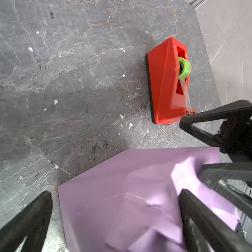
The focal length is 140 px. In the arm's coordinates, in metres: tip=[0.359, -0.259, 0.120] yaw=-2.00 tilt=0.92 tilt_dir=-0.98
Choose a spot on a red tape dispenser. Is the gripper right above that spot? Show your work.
Red tape dispenser: pixel (165, 87)
Spot straight below the gripper: (113, 201)
Offset right in the picture ≈ 0.164 m
Offset up in the picture ≈ 0.154 m
Picture right, in the arm's axes = (cos(yaw), sin(yaw)) = (cos(-2.00), sin(-2.00)) = (-0.416, -0.909)
Picture up, in the arm's axes = (-sin(yaw), cos(yaw)) = (0.909, -0.416)
Move = offset right * picture right + offset up * picture up = 0.164 * (-0.416, -0.909) + 0.154 * (0.909, -0.416) = (0.072, -0.213) m
Target = tip + move = (0.359, -0.259) + (0.072, -0.213) = (0.431, -0.472) m
Distance to move = sqrt(0.072^2 + (-0.213)^2) = 0.225 m
Lined up (within 0.02 m)? 0.225 >= 0.02, so no
